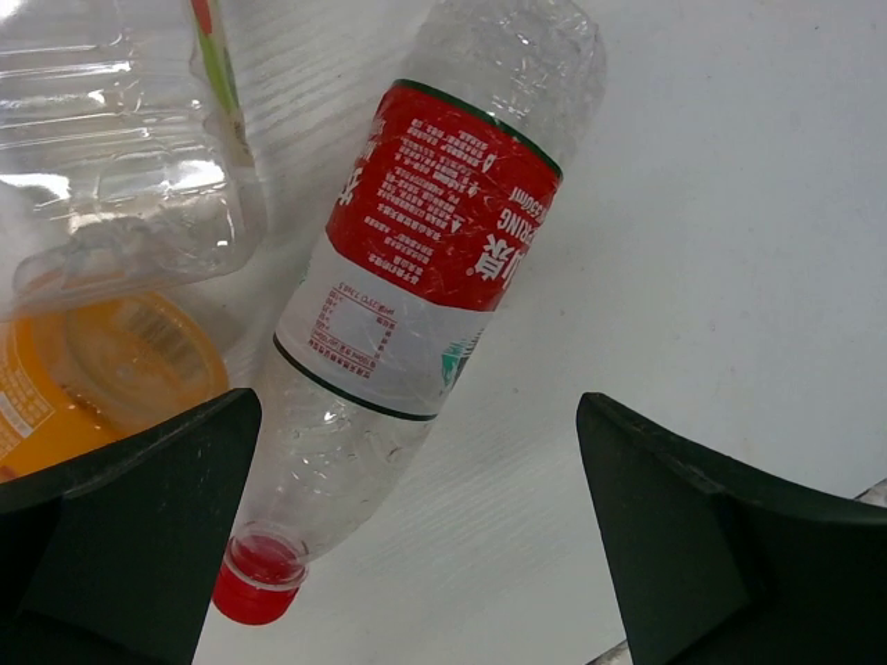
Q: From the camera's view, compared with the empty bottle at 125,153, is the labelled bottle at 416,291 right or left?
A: Right.
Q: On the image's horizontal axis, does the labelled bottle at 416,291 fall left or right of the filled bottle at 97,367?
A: Right.
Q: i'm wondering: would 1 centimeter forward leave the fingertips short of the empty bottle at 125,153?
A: Yes.
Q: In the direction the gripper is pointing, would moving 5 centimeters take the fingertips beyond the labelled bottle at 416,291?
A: Yes.
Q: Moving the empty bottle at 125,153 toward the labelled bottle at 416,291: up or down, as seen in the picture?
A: Down.
